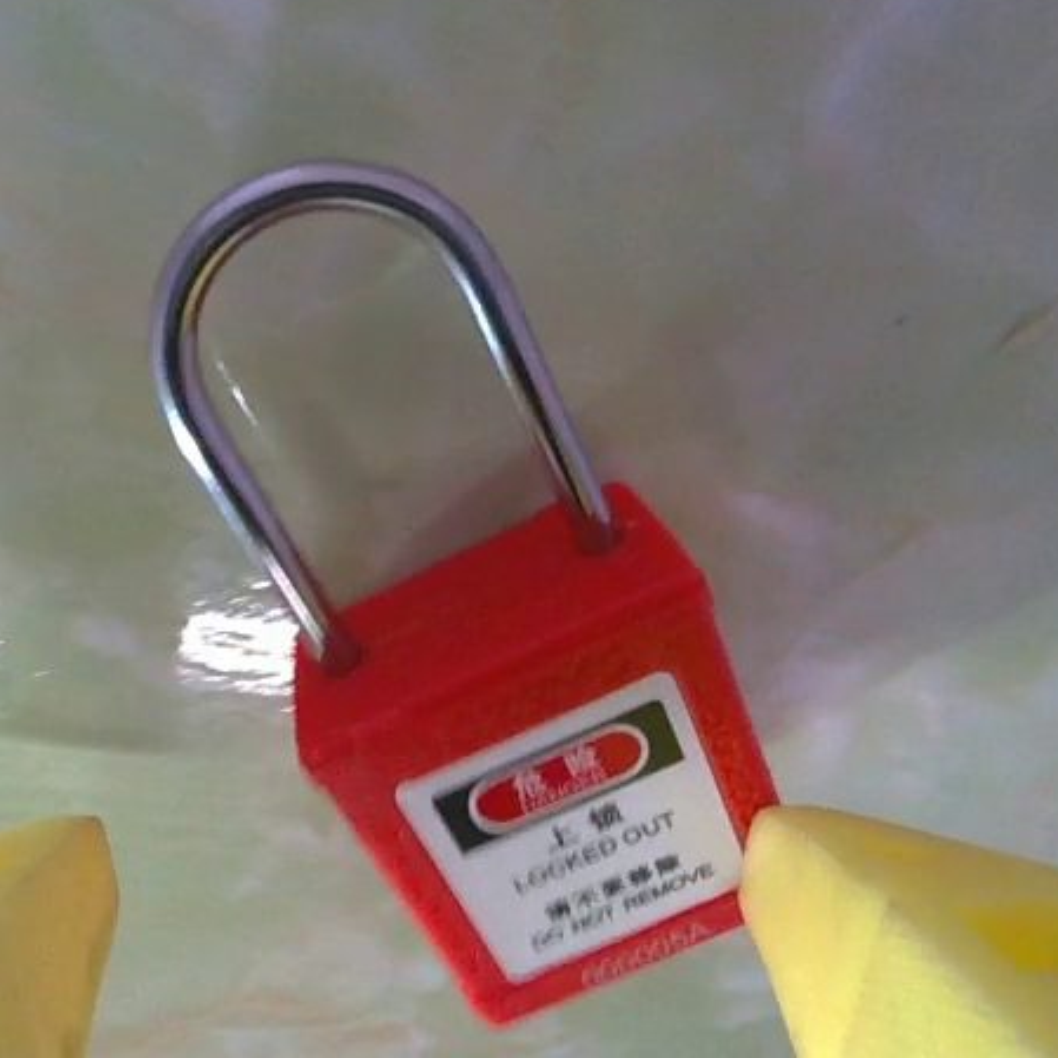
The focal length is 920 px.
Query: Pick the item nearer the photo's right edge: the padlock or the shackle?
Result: the padlock
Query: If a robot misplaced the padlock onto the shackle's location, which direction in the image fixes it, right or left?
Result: right
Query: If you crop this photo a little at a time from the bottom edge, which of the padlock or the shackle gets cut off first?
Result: the padlock
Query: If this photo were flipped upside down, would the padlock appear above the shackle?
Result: yes
